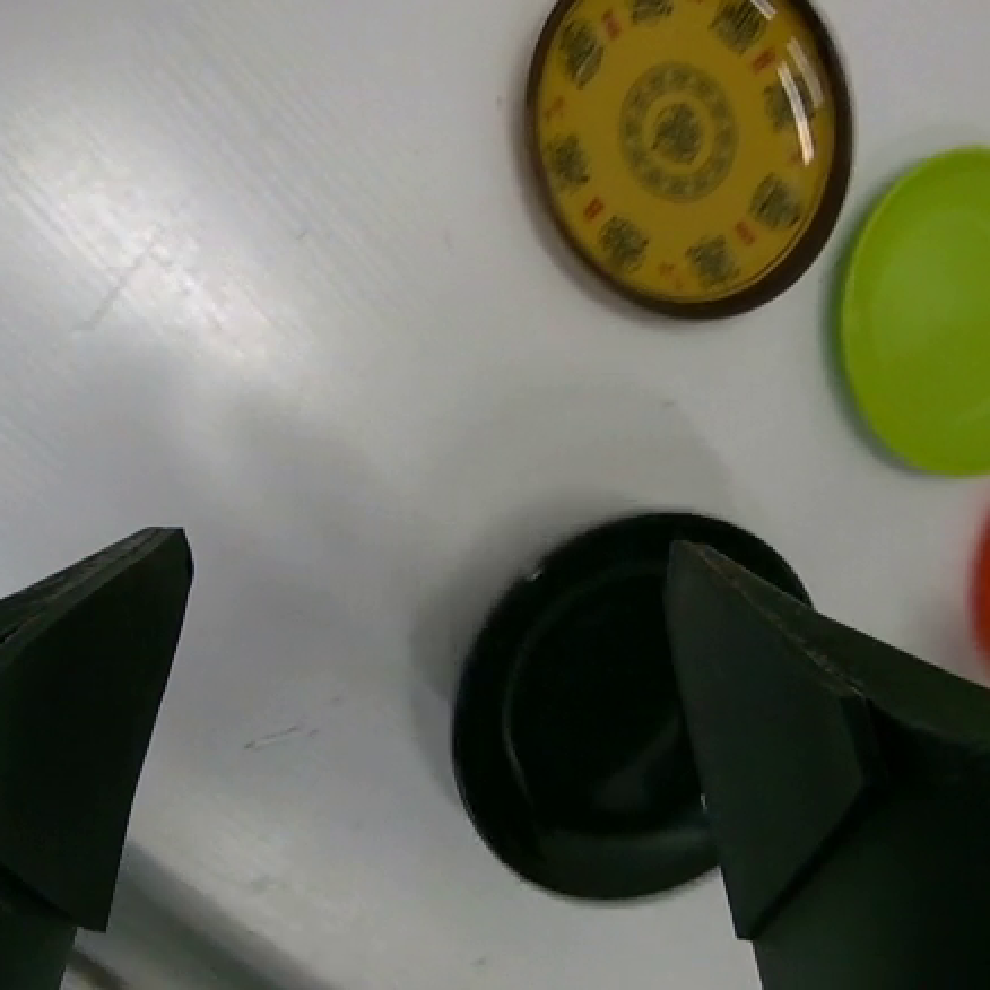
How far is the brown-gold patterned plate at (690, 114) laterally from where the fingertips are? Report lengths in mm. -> right 100 millimeters
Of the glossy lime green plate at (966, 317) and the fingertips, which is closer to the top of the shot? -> the glossy lime green plate at (966, 317)
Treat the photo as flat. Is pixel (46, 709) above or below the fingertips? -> below
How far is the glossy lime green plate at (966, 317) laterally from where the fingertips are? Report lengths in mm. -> right 245 millimeters
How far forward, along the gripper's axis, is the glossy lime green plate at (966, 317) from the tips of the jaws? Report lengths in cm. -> 23.6 centimeters
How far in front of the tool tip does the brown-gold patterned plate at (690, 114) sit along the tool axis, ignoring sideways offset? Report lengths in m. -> 0.257 meters
